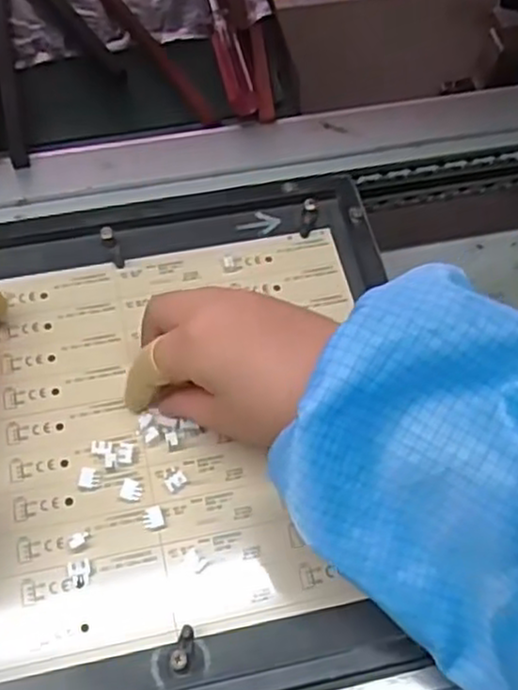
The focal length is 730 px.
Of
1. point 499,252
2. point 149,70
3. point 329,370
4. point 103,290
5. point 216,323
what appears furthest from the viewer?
point 499,252

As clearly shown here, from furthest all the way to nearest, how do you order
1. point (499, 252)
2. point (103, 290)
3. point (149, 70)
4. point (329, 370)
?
point (499, 252) > point (149, 70) > point (103, 290) > point (329, 370)

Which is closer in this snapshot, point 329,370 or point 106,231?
point 329,370

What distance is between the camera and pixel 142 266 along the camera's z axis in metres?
0.420

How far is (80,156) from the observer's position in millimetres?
443

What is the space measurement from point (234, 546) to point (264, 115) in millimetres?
267

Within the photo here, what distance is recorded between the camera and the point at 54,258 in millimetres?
408

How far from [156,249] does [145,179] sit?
1.79 inches

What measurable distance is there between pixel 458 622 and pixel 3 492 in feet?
0.724

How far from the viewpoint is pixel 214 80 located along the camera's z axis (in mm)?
475

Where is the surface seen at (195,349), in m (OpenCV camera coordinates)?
(-0.027, 0.002, 0.313)

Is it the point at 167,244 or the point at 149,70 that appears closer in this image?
the point at 167,244

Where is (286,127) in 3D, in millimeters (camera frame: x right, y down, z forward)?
(17, -136, 460)

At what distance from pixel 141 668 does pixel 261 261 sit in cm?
22.7

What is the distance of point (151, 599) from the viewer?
34.1cm

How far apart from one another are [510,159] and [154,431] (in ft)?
0.956

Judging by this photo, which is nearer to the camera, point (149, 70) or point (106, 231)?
point (106, 231)

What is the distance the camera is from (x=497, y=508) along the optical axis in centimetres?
28.2

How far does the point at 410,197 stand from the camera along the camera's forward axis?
0.493 meters

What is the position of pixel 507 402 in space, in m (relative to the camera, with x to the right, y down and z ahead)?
(0.098, 0.023, 0.292)

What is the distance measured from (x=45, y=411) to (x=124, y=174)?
152mm

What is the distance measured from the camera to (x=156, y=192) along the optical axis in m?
0.431

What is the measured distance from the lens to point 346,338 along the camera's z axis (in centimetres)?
27.5
